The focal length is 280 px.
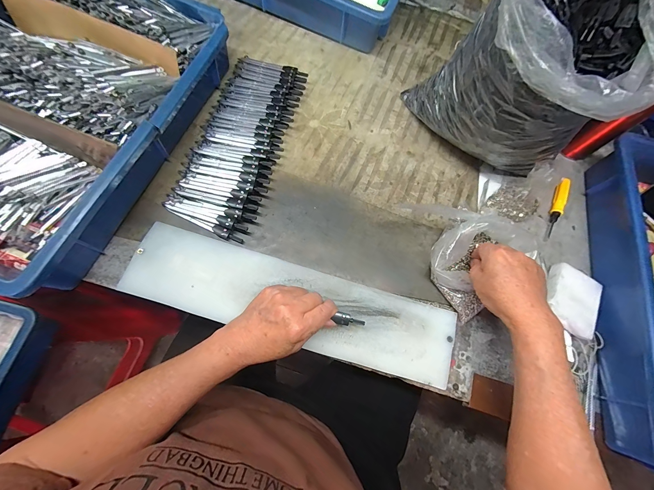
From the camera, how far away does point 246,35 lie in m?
0.47

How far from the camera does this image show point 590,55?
299 mm

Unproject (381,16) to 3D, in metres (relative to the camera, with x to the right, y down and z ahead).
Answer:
(0.081, -0.342, 0.420)

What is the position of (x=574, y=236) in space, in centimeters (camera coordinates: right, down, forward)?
(37.1, -1.3, 42.1)

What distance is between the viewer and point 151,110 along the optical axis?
13.16 inches

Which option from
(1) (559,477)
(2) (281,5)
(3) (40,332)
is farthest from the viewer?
(2) (281,5)

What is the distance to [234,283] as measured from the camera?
0.34 meters

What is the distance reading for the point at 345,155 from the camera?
0.43 meters

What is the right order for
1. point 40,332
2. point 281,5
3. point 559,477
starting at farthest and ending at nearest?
point 281,5 > point 40,332 > point 559,477

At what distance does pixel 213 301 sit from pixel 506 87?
1.304 ft

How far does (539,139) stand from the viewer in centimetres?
33.2

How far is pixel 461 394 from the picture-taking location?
0.33 meters

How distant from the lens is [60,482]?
0.22 m

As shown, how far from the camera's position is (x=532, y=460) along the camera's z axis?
236 millimetres

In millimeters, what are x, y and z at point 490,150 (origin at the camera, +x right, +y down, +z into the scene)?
(221, -127, 378)

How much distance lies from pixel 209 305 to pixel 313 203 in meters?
0.19

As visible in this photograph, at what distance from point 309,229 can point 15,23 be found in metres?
0.47

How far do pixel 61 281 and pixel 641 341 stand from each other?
634 millimetres

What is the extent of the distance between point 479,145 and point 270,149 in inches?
11.34

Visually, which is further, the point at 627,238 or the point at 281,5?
the point at 281,5

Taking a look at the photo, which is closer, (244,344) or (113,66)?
(244,344)

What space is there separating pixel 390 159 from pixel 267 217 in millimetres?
209
